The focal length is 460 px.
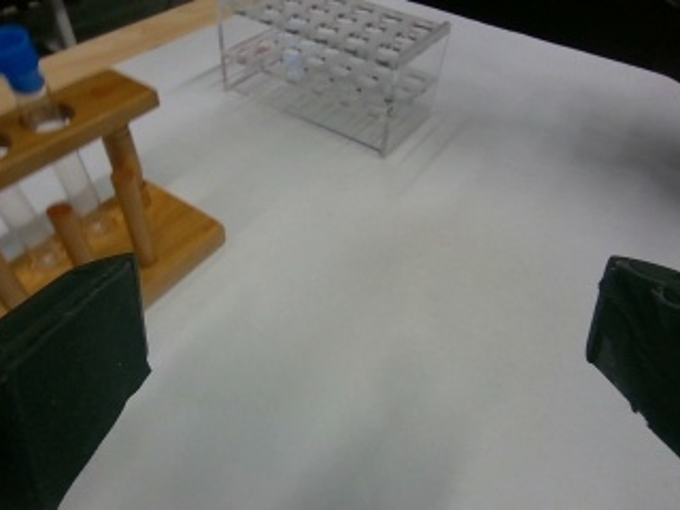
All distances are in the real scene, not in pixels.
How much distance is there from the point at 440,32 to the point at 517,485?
283mm

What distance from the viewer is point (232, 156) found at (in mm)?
325

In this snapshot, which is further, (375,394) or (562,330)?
(562,330)

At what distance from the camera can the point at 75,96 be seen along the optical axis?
20.6cm

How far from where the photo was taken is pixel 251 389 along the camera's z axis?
0.210 metres

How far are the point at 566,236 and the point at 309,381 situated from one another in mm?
191

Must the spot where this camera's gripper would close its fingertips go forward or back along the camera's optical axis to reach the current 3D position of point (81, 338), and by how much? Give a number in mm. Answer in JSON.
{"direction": "back", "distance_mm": 47}

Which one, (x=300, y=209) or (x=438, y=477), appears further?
(x=300, y=209)

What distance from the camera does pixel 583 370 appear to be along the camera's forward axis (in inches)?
9.14

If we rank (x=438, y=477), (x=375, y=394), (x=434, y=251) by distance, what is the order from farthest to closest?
(x=434, y=251) → (x=375, y=394) → (x=438, y=477)

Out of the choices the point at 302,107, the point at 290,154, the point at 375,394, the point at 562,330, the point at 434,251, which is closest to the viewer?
the point at 375,394

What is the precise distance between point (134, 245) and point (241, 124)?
0.164 metres

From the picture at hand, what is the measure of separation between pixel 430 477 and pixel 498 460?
32 mm

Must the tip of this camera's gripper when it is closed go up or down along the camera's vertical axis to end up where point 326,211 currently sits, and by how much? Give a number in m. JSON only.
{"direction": "up", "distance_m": 0.035}

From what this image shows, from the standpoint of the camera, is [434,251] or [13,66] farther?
[434,251]

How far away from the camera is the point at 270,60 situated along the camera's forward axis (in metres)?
0.347

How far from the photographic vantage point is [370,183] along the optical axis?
1.040 feet

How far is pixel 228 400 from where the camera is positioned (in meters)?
0.206

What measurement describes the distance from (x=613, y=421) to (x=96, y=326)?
0.228 m

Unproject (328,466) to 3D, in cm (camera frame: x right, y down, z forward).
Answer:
(-0.5, 8.8, 19.1)

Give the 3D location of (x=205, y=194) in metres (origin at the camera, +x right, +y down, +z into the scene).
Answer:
(-0.088, -0.039, 0.296)

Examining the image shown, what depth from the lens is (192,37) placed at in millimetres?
447

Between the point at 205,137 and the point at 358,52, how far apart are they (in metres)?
0.126

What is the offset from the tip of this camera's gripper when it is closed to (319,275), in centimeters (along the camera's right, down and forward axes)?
(-1.7, 0.4, 14.6)

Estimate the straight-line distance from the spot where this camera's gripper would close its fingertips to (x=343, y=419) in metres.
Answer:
0.112

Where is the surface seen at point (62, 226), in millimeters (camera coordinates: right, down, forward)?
(-109, -11, 177)

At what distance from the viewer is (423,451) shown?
0.198 metres
